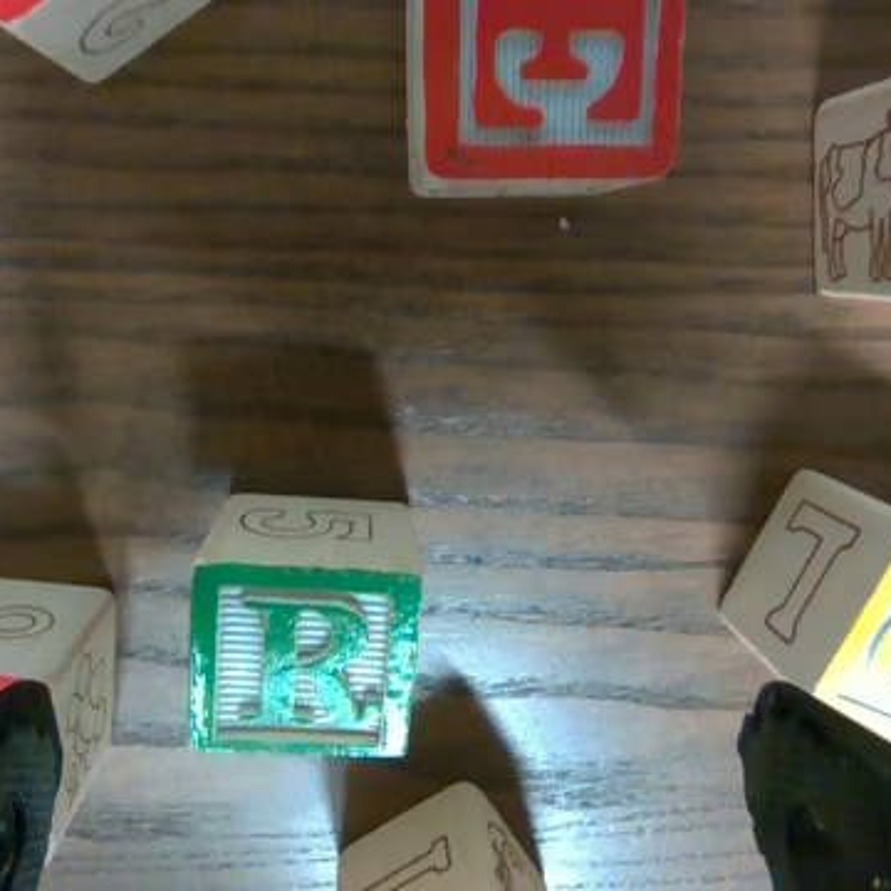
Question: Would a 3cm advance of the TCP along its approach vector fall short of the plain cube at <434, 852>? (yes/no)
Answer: no

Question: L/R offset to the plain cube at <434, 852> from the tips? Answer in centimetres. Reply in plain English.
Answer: Probably 0.7cm to the right.

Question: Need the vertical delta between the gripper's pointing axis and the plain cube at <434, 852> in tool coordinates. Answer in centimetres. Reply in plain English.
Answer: 4.6cm down.

